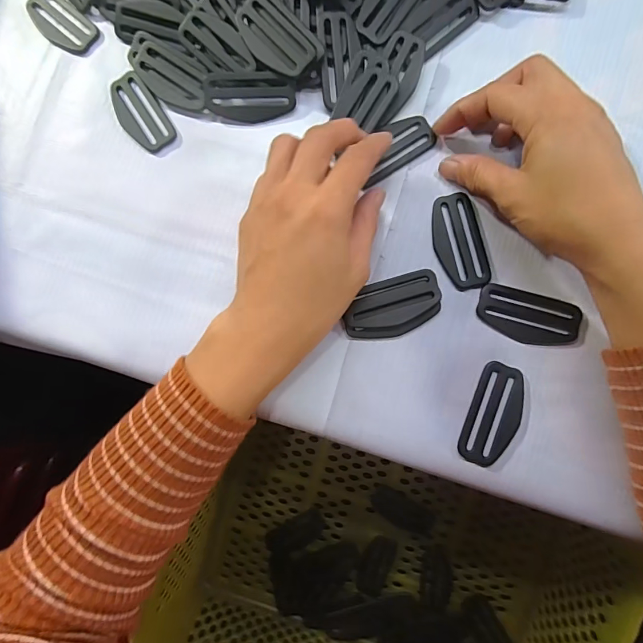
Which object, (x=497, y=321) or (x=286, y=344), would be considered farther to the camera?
(x=497, y=321)

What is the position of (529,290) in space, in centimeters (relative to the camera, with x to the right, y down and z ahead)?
(12.8, -1.9, 25.6)

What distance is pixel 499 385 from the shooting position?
0.823 ft

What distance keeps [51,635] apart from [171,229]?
231mm

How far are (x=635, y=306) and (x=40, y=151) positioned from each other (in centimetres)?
37.6

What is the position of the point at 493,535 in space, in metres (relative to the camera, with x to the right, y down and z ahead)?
(0.159, 0.197, 0.385)

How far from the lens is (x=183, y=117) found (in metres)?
0.28

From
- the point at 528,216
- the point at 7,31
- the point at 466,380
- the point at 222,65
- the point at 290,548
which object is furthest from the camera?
the point at 290,548

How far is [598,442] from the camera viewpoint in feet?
0.79

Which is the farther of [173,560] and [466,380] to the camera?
[173,560]

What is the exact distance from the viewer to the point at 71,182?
0.946ft

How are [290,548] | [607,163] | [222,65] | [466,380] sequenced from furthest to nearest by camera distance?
[290,548] > [222,65] > [466,380] > [607,163]

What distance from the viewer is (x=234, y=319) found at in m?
0.21

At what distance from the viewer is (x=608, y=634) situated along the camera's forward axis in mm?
306

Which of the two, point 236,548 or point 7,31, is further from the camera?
point 236,548

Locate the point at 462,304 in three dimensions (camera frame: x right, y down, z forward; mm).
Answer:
(87, -11, 257)

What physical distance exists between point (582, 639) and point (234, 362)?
357mm

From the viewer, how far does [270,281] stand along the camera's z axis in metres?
0.21

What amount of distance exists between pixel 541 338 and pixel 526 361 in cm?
1.7

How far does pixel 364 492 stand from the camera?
398 millimetres

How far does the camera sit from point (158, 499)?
213 millimetres

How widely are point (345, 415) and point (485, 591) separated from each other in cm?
28.1

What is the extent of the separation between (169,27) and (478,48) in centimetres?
20.7
